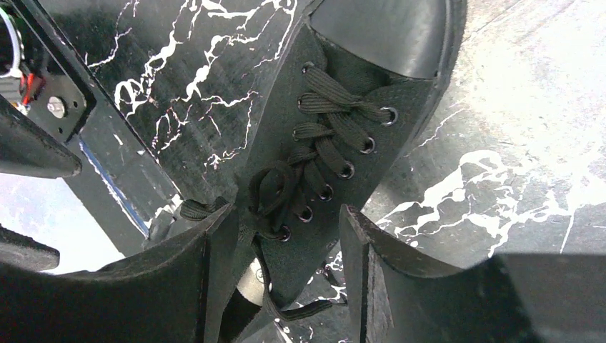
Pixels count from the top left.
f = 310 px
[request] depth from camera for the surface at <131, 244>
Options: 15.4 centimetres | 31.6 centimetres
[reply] 31.6 centimetres
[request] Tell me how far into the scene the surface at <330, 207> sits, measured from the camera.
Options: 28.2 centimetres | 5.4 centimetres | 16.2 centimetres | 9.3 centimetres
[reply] 16.2 centimetres
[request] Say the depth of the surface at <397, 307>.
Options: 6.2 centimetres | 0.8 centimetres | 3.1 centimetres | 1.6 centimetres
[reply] 6.2 centimetres
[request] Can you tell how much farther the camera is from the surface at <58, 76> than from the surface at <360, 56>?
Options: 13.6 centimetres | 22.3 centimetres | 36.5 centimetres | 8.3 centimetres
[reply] 13.6 centimetres
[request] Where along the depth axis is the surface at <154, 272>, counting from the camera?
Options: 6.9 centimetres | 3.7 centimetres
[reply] 6.9 centimetres
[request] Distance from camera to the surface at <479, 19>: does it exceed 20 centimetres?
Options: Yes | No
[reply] No
